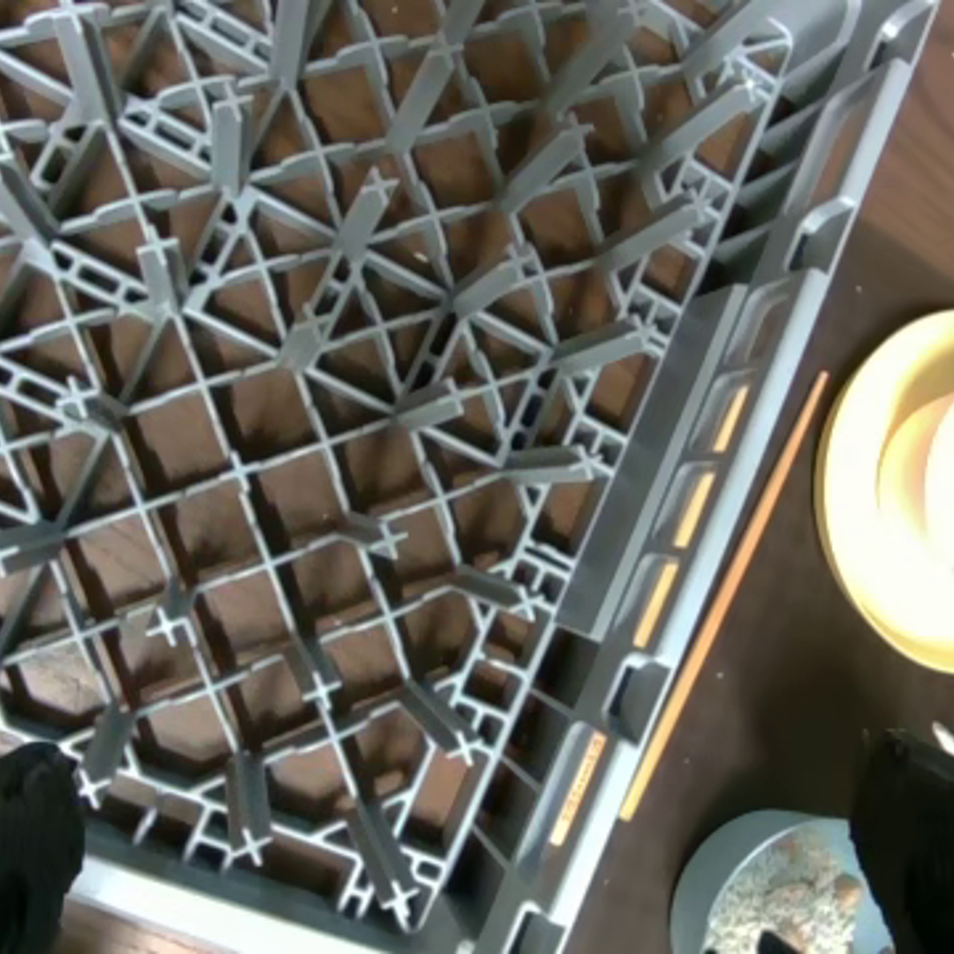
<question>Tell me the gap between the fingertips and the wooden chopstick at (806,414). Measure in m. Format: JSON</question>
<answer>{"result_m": 0.383}</answer>
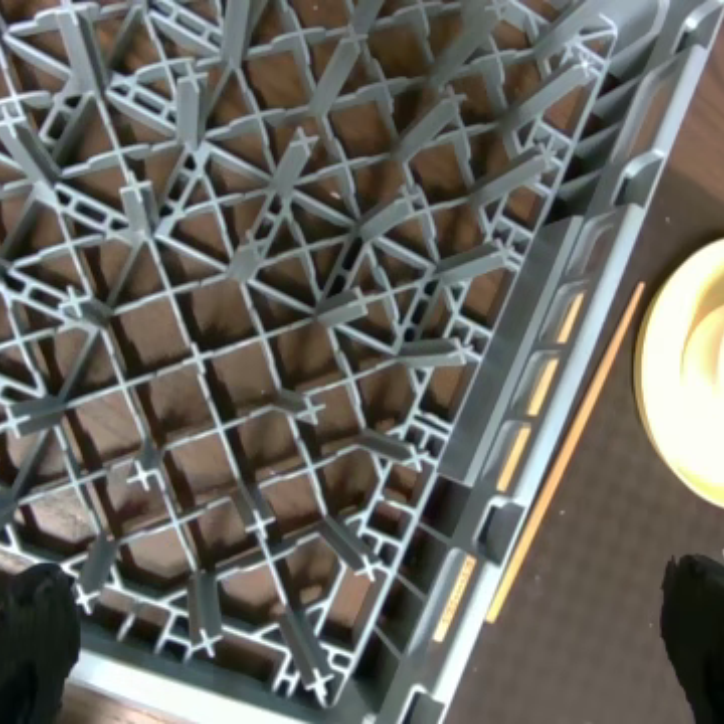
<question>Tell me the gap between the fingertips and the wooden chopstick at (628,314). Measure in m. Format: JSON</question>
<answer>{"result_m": 0.383}</answer>
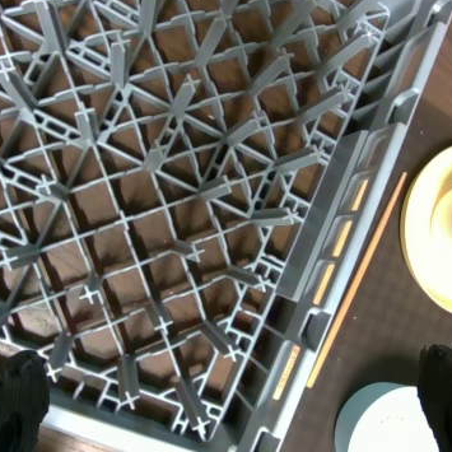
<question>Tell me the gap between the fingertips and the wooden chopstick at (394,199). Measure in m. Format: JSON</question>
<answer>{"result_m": 0.379}</answer>
